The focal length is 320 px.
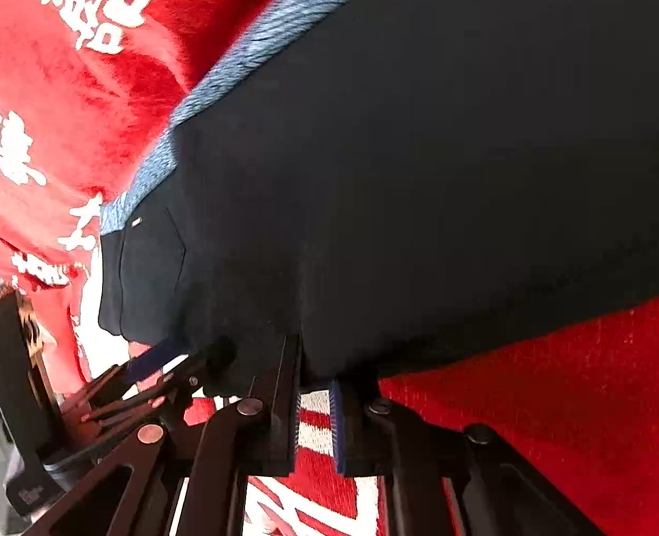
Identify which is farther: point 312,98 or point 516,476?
point 312,98

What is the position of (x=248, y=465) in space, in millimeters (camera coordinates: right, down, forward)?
(-19, 48, 65)

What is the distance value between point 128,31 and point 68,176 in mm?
322

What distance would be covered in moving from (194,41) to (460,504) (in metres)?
0.32

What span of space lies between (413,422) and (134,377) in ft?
0.70

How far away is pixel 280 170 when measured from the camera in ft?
0.53

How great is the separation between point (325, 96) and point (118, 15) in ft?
0.66

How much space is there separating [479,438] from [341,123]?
4.99 inches

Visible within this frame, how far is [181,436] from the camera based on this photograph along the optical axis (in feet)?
0.22

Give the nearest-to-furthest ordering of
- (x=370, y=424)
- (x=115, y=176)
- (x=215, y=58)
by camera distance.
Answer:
1. (x=370, y=424)
2. (x=215, y=58)
3. (x=115, y=176)

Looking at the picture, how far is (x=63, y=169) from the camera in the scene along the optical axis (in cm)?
35.6

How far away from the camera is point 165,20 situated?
172 millimetres

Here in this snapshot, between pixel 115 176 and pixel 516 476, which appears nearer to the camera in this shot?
pixel 516 476

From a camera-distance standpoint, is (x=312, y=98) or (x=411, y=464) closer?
(x=411, y=464)

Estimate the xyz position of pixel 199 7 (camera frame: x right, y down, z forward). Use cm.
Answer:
(-9.6, -19.7, 17.0)

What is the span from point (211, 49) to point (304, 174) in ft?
0.62

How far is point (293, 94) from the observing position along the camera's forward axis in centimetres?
14.8

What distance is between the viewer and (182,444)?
65 millimetres

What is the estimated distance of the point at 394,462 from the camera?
62mm

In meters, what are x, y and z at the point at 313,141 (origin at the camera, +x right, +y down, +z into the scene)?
(-0.007, -0.059, 0.143)

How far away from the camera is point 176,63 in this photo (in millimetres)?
231

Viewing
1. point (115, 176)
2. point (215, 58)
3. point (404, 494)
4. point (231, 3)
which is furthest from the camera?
point (115, 176)

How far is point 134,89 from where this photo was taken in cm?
25.7
